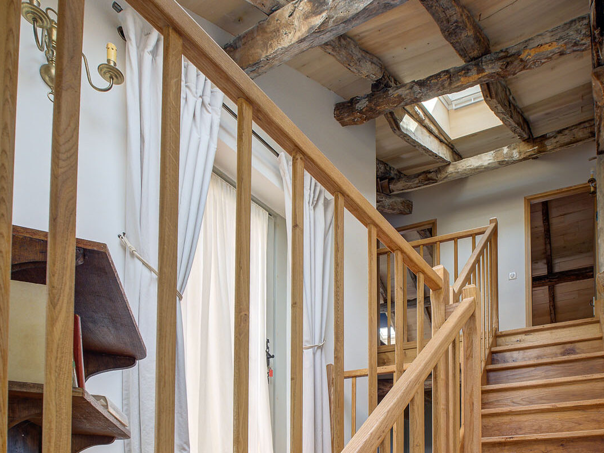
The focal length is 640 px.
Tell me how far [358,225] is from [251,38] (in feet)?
5.79

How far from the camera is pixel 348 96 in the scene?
203 inches

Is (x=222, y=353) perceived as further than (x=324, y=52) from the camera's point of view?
No

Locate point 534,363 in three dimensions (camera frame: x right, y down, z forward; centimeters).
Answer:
(155, 91, 418)

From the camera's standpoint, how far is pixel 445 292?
2.00 metres

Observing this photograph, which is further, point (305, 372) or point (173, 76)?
point (305, 372)

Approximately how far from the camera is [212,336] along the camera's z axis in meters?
3.61

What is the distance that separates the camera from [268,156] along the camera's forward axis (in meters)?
4.10

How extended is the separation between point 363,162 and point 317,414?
2.38m

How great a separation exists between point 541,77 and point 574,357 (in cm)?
220

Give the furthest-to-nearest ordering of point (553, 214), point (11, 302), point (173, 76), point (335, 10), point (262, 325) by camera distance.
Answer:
point (553, 214) → point (262, 325) → point (335, 10) → point (11, 302) → point (173, 76)

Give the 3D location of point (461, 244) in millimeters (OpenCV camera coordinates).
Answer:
(1618, 181, 6386)

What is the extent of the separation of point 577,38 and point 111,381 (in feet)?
10.8

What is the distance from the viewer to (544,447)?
3298mm

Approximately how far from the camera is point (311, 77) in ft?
15.8

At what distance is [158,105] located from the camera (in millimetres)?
3154

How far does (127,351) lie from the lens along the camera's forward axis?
5.82 feet

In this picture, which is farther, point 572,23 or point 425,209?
point 425,209

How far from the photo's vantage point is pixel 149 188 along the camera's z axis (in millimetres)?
2953

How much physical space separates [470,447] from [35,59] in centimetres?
225

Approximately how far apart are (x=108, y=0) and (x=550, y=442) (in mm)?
3152

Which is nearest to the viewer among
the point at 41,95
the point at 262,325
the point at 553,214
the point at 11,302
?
the point at 11,302

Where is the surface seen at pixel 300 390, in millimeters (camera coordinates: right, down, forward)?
(-3, 317, 1231)
